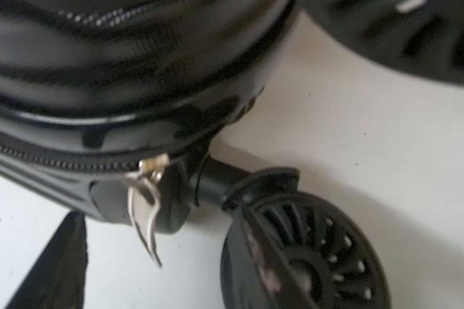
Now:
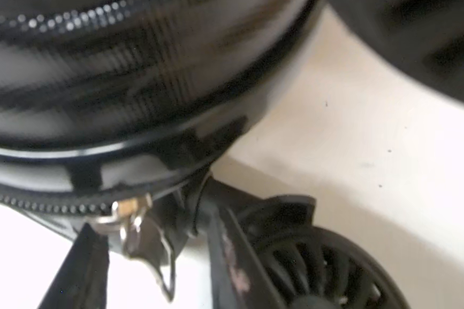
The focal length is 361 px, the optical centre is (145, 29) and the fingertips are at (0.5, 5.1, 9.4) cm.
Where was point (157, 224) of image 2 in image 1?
[167, 191]
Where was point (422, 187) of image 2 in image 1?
[391, 164]
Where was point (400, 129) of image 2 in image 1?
[372, 116]
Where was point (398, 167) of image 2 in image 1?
[371, 148]
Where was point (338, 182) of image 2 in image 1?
[320, 161]
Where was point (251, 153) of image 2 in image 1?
[244, 136]
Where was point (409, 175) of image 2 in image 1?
[380, 155]
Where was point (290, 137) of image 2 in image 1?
[278, 122]
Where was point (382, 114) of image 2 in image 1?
[357, 102]
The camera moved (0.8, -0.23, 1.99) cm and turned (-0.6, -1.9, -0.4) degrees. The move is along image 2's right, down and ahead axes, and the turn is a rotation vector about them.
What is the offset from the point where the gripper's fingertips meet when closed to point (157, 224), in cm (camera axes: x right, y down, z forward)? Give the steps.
Same point in image 1: (167, 191)
Lens distortion: small
Without the rotation = (167, 191) rotated by (0.6, 1.9, 0.4) degrees = (178, 187)
Disparity in y = 187 − 224 = -37 px
Pixels from centre = 187 − 29 = 158 px
Depth = (focal length × move down − pixels from centre × move ahead) / disparity = (361 × (-0.23) − 158 × 1.99) / (-37) = (-83.03 − 314.42) / (-37) = -397.45 / (-37) = 10.7 cm
Right of the camera ≈ 0.4 cm
Down from the camera ≈ 5.4 cm
Offset = (right, down, depth) − fingertips = (0.4, 5.4, 10.7) − (0.5, 5.1, 9.4) = (-0.1, 0.3, 1.3) cm
Would the fingertips close on that exact spot? maybe
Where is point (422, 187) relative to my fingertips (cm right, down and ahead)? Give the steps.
Same point in image 1: (391, 164)
Lens distortion: small
Without the rotation = (391, 164) rotated by (0.6, 1.9, 0.4) degrees = (407, 165)
Disparity in y = 165 − 187 = -22 px
Pixels from centre = 165 − 29 = 136 px
Depth = (focal length × move down − pixels from centre × move ahead) / disparity = (361 × (-0.23) − 136 × 1.99) / (-22) = (-83.03 − 270.64) / (-22) = -353.67 / (-22) = 16.1 cm
Right of the camera ≈ 12.4 cm
Down from the camera ≈ 6.6 cm
Offset = (right, down, depth) − fingertips = (12.4, 6.6, 16.1) − (0.5, 5.1, 9.4) = (11.9, 1.5, 6.7) cm
Would the fingertips close on that exact spot? no
